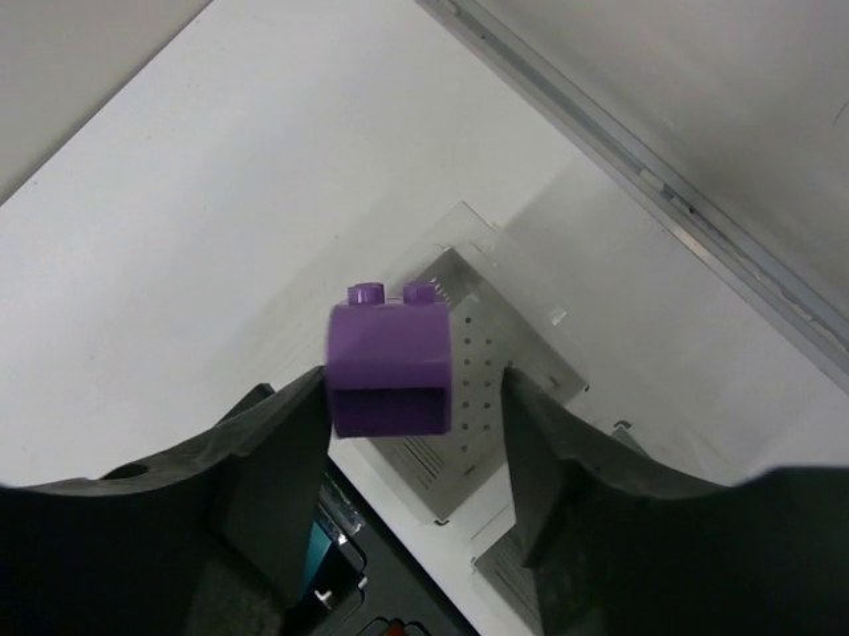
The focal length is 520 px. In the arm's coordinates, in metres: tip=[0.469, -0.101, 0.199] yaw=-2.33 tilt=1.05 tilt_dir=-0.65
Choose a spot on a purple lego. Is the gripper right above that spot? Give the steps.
Purple lego: at (388, 374)
Going straight down, the gripper lands at: (415, 381)
Gap right in the image ≈ -0.004 m
Gap up in the image ≈ 0.001 m
Image right, in the arm's axes = (cos(yaw), sin(yaw)) = (cos(-2.33), sin(-2.33)) = (-0.688, -0.725)
Image up, in the arm's axes = (-sin(yaw), cos(yaw)) = (0.725, -0.688)
Move = gap right × image right + gap up × image up = -0.004 × (-0.688, -0.725) + 0.001 × (0.725, -0.688) = (0.003, 0.002) m
Target = tip + move = (0.469, -0.101) + (0.003, 0.002) = (0.472, -0.099) m
Distance to move = √(0.003² + 0.002²) = 0.004 m
Lined up (within 0.02 m)? 0.004 < 0.02, so yes
